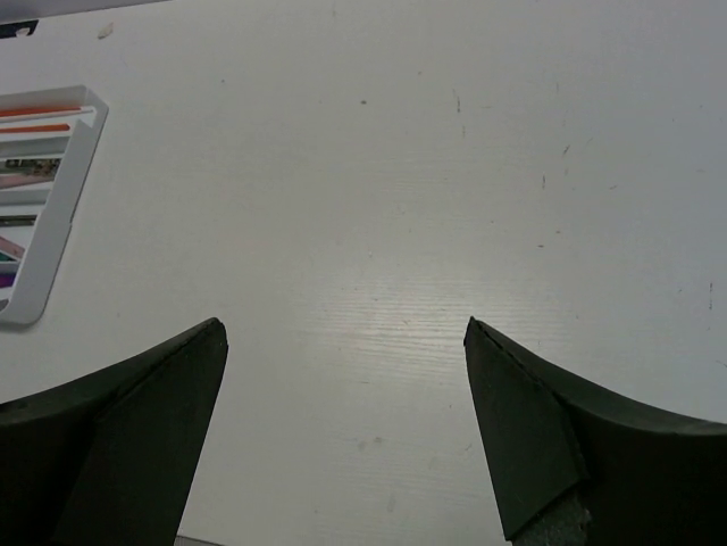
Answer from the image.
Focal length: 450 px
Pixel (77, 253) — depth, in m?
0.553 m
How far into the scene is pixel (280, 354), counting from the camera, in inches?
17.6 in
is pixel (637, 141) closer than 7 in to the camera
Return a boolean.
False
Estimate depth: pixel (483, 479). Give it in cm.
36.8 cm
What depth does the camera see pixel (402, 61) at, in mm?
535 mm
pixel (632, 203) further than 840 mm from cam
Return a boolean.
False
